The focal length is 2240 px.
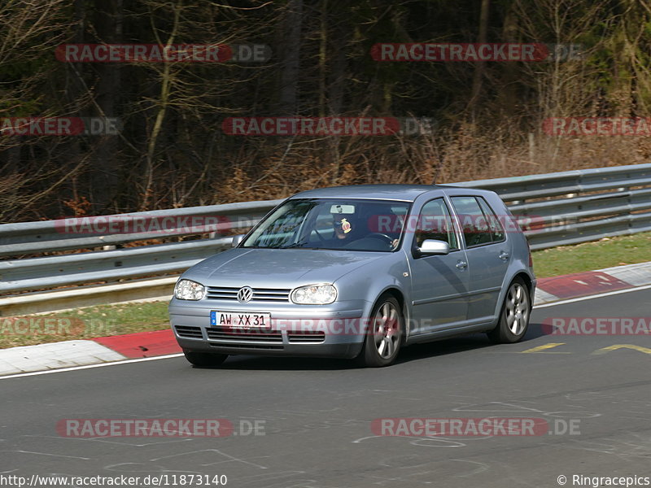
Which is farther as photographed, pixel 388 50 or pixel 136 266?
pixel 388 50

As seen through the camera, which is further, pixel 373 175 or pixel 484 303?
pixel 373 175

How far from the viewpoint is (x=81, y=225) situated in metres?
26.0

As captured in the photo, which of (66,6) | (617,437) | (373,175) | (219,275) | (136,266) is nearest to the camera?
(617,437)

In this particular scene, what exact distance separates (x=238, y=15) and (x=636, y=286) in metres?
12.6

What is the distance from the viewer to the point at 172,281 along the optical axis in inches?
1077

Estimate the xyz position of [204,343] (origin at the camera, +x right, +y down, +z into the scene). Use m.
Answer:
(-1.03, 0.85, 19.11)

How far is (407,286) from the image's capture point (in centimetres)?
1986

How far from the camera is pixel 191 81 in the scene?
4144cm

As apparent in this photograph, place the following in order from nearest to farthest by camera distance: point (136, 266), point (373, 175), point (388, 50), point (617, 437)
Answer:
point (617, 437) < point (136, 266) < point (373, 175) < point (388, 50)

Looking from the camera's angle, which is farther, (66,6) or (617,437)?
(66,6)

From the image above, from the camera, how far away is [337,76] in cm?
5150

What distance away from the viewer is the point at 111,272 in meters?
26.1

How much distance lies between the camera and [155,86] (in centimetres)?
4125

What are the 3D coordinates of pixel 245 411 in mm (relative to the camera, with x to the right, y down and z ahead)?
(-569, 1187, 15906)

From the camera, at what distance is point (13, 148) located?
3834cm

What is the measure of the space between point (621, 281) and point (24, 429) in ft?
59.1

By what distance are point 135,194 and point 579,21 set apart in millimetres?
16125

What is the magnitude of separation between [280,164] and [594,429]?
25.3 m

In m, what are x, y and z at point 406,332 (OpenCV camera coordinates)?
(0.72, 0.79, 20.00)

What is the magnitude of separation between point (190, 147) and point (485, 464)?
101 feet

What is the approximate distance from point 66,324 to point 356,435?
9.98 meters

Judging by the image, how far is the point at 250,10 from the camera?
44.3m
